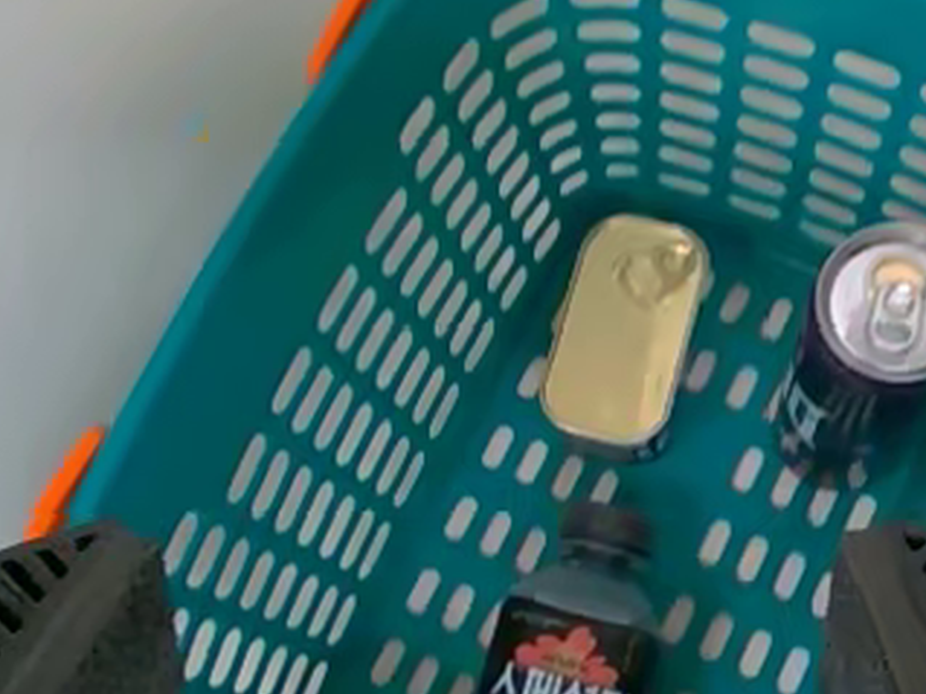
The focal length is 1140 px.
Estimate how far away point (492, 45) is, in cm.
42.5
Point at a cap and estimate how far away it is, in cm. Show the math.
Position in the image: (596, 524)
Endpoints: (564, 517), (649, 535)
Apparent size = √((649 − 564)² + (535 − 517)²) = 87 px
True size ≈ 3.5 cm
Depth = focal length × true size ÷ apparent size = 1140 × 3.5 ÷ 87 = 45.9 cm
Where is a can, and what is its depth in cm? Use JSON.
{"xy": [901, 294], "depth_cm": 37.1}
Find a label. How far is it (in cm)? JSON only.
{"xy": [564, 672], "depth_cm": 42.9}
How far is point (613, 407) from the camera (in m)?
0.477
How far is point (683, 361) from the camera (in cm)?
48.1
